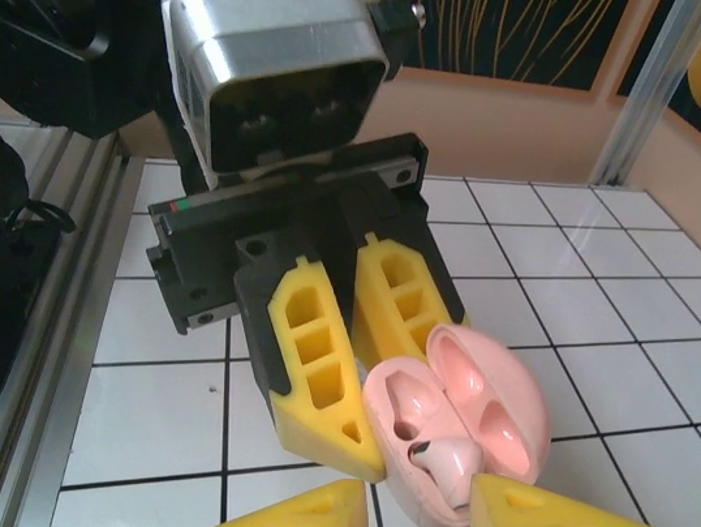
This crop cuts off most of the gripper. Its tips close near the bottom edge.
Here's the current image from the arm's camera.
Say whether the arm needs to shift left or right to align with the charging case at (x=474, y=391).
It's right for the charging case.
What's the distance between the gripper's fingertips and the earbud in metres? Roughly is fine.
About 0.03m from the earbud.
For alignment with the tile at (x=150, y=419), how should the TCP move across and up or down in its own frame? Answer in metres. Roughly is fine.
Go 0.19m to the left and 0.16m down.
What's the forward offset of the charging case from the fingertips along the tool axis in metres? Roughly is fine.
About 0.04m, forward only.
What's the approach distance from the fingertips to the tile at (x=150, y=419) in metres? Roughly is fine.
Estimated 0.23m.
